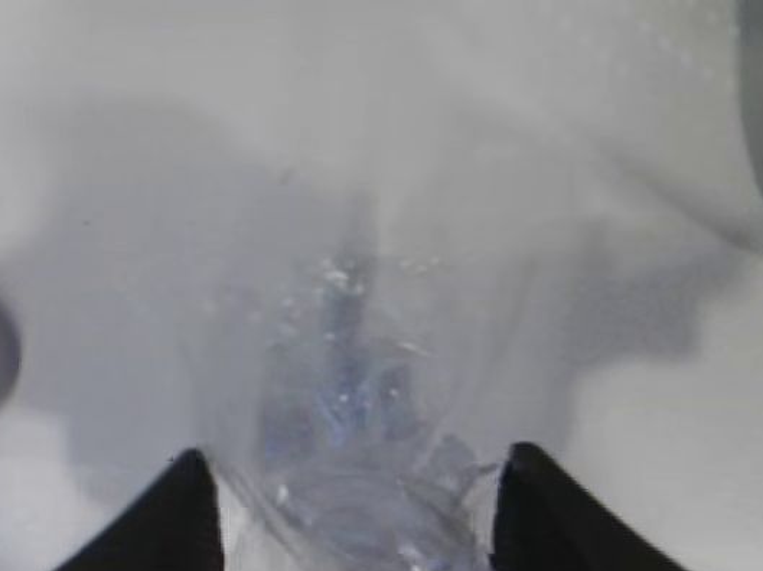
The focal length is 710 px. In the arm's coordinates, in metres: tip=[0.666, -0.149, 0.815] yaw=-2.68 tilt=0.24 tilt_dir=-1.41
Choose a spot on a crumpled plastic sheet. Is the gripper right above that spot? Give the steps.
Crumpled plastic sheet: at (358, 534)
Going straight down, the gripper lands at: (347, 437)
Gap right in the image: about 0.001 m
Gap up in the image: about -0.016 m
Image right, in the arm's axes = (cos(yaw), sin(yaw)) = (cos(-2.68), sin(-2.68)) = (-0.895, -0.445)
Image up, in the arm's axes = (-sin(yaw), cos(yaw)) = (0.445, -0.895)
Move = gap right * image right + gap up * image up = 0.001 * (-0.895, -0.445) + (-0.016) * (0.445, -0.895) = (-0.008, 0.014) m
Goal = tip + move = (0.666, -0.149) + (-0.008, 0.014) = (0.658, -0.135) m
Length of the move = sqrt((-0.008)^2 + 0.014^2) = 0.016 m
Lined up (within 0.02 m)? 0.016 < 0.02, so yes
